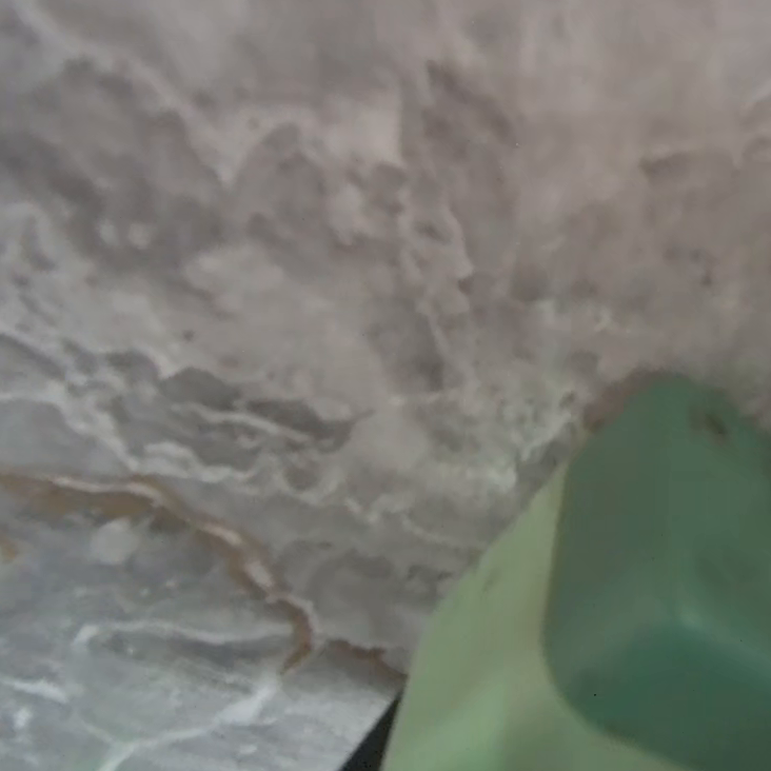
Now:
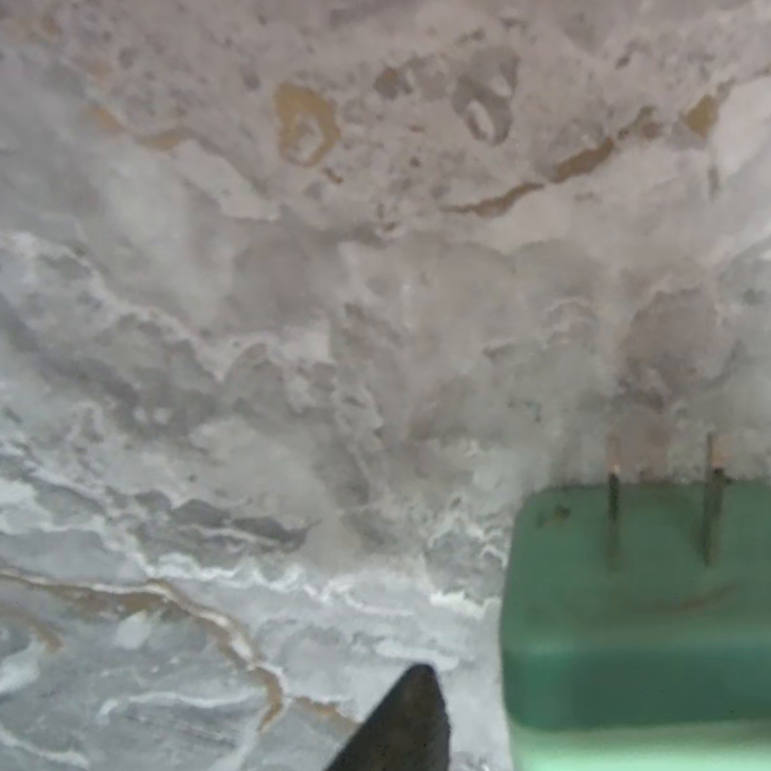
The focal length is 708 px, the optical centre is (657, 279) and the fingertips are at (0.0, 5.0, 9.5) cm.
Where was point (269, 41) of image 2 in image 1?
out of view
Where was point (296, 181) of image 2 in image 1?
out of view
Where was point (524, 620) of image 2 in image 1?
[684, 573]
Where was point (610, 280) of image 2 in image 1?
out of view
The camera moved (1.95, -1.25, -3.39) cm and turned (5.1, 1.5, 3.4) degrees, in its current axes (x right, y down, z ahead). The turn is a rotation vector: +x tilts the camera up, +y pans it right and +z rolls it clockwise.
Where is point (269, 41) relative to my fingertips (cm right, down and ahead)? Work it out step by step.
In image 1: out of view, so can't triangulate
Depth ≈ 7.6 cm
Right of the camera ≈ -4.2 cm
Down from the camera ≈ -2.4 cm
Offset = (right, down, depth) - fingertips = (-4.2, -2.4, 7.6) - (0.0, 5.0, 9.5) = (-4.2, -7.4, -1.9) cm
Would closing now pinch that exact spot? no
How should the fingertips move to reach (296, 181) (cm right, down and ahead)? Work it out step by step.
In image 1: out of view, so can't triangulate
Depth ≈ 8.2 cm
Right of the camera = (x - centre x) × depth / focal length = (296 - 657) × 8.2 / 708 = -4.2 cm
Down from the camera = (y - centre y) × depth / focal length = (181 - 279) × 8.2 / 708 = -1.1 cm
Offset = (right, down, depth) - fingertips = (-4.2, -1.1, 8.2) - (0.0, 5.0, 9.5) = (-4.2, -6.1, -1.3) cm
Would closing now pinch that exact spot? no
